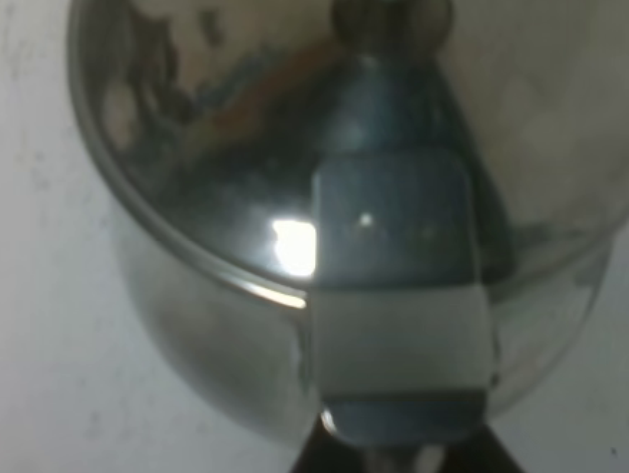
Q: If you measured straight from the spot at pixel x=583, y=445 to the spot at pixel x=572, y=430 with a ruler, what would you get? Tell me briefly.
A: Around 0.007 meters.
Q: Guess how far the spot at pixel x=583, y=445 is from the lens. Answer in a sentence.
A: It's about 0.297 meters away.
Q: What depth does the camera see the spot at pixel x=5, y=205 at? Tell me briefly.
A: Roughly 0.254 meters.
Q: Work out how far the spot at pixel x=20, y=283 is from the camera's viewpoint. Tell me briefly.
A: About 0.255 meters from the camera.
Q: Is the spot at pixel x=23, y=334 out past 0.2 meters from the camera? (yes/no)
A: yes
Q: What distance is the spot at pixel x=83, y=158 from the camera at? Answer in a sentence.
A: The spot at pixel x=83, y=158 sits about 0.259 meters away.
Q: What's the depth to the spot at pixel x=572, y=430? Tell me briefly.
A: About 0.296 meters.
